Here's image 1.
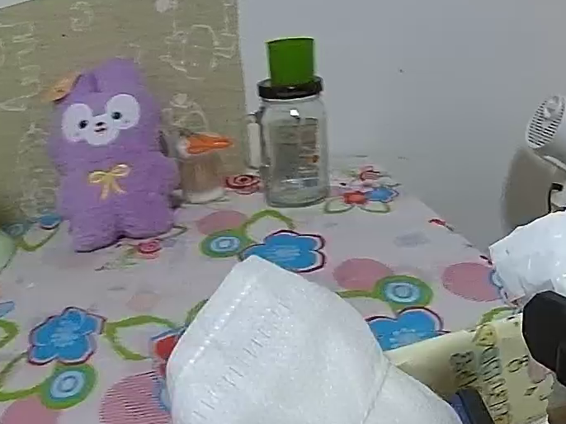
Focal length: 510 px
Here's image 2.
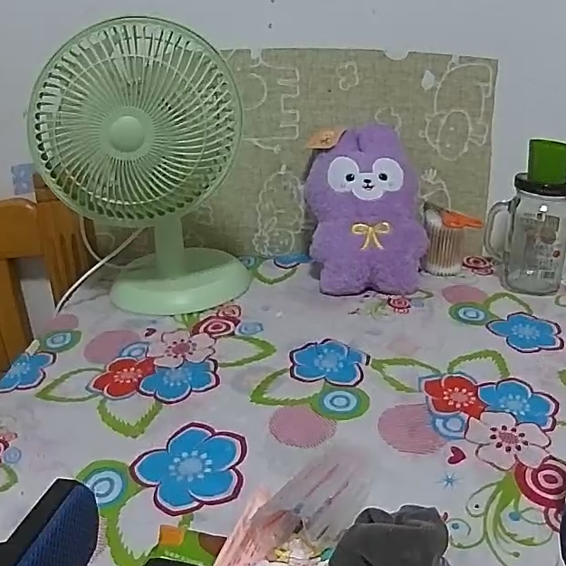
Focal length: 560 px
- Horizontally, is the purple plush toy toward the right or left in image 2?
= right
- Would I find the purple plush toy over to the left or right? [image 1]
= left
